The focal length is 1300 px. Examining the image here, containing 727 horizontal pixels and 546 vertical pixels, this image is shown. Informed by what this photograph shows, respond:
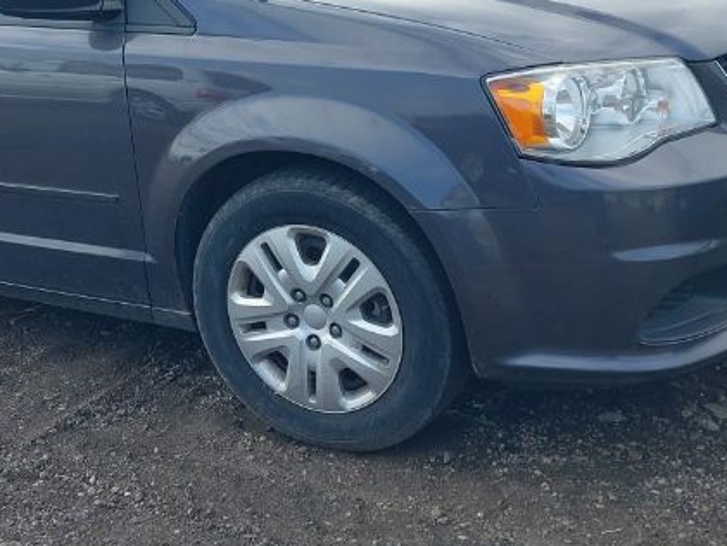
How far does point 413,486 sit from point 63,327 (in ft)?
5.97

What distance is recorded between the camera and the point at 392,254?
10.6 feet

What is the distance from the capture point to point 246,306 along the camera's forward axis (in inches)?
138

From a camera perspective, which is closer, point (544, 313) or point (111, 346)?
point (544, 313)

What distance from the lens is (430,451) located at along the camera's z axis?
350 cm

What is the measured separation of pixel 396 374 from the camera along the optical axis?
3348 millimetres

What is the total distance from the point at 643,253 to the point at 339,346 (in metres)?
0.82

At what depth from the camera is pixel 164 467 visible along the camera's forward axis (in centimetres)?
356

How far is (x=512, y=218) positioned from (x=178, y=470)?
118 cm

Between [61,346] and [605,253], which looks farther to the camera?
[61,346]

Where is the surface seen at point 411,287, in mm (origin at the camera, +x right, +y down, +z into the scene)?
(117, 35, 3233)

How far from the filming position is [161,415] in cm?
386

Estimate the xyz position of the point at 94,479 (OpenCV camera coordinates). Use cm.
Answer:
(-74, 57, 353)

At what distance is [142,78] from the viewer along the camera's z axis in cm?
353

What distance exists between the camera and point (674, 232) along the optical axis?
304cm

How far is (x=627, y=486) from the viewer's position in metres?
3.27

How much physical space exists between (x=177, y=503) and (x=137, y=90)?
3.70 feet

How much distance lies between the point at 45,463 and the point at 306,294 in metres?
0.92

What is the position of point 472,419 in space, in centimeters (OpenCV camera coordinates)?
(29, 40, 364)

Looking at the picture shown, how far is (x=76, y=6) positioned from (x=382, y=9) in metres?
0.87

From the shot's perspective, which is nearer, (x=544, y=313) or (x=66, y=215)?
(x=544, y=313)
